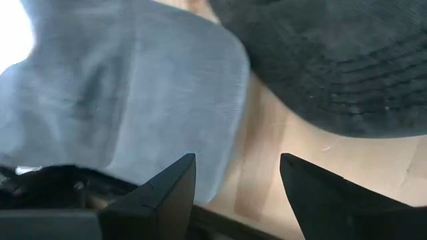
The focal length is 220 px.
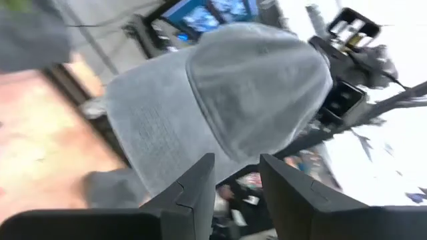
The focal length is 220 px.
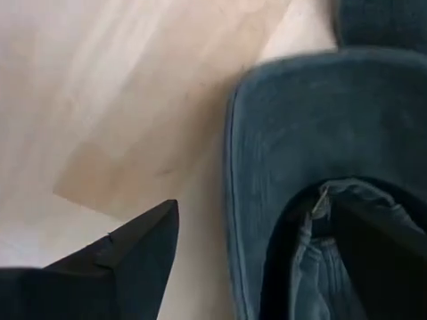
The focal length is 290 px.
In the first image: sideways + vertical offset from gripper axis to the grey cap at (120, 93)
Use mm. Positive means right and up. [-66, +28]
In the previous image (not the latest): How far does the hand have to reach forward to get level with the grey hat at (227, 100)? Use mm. 78
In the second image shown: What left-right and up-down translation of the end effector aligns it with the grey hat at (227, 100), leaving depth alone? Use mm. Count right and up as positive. [-1, +11]
